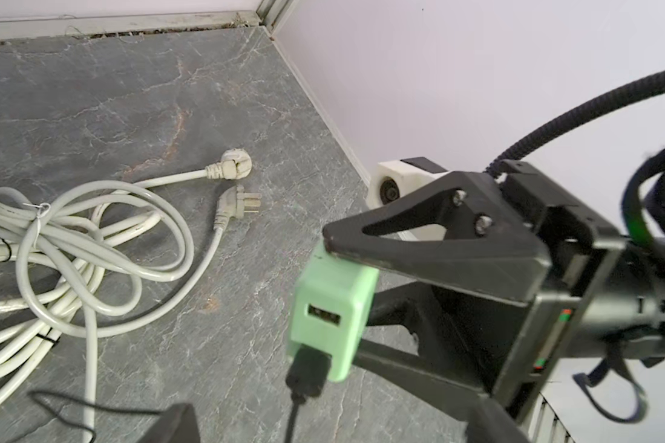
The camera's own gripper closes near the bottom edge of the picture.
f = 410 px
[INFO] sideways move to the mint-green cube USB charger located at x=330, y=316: Right 0.2 cm.
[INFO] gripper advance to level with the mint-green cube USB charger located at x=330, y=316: 4.7 cm.
